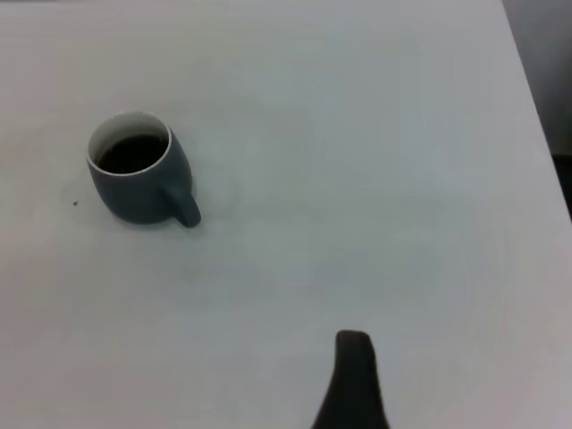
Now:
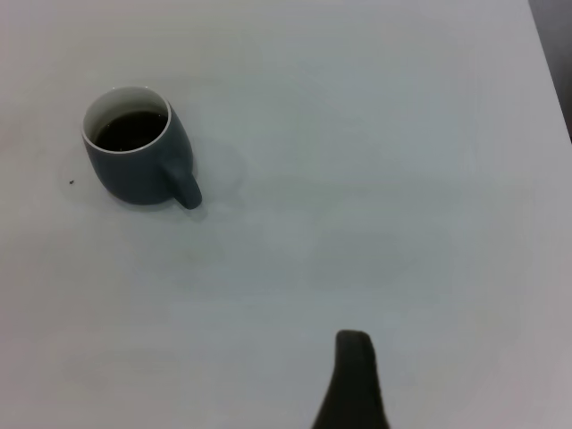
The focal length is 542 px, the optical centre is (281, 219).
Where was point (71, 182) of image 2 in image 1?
[75, 204]
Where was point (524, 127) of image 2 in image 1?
[506, 142]
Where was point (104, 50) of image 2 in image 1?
[104, 77]
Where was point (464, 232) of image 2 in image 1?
[451, 244]
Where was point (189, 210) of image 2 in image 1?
[188, 228]
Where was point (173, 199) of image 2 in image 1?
[173, 218]
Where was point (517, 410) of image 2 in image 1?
[506, 413]
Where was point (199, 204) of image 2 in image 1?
[198, 222]
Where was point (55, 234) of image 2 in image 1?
[61, 254]
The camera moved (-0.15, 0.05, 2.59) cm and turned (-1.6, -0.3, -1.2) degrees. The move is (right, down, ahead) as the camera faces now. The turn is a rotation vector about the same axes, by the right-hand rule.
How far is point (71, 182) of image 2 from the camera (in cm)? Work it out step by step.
In image 1: (75, 204)
Lens distortion: small
Without the rotation = (75, 204) rotated by (1.6, 0.3, 1.2) degrees = (78, 185)
Disparity in x = 78 - 71 = 7 px, too small to triangulate
Depth by eye ≈ 56.0 cm
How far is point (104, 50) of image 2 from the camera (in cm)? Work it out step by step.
In image 1: (104, 77)
Lens distortion: small
Without the rotation = (104, 77) rotated by (1.6, 0.3, 1.2) degrees = (109, 57)
Disparity in y = 57 - 50 = 7 px, too small to triangulate
Depth by eye ≈ 65.2 cm
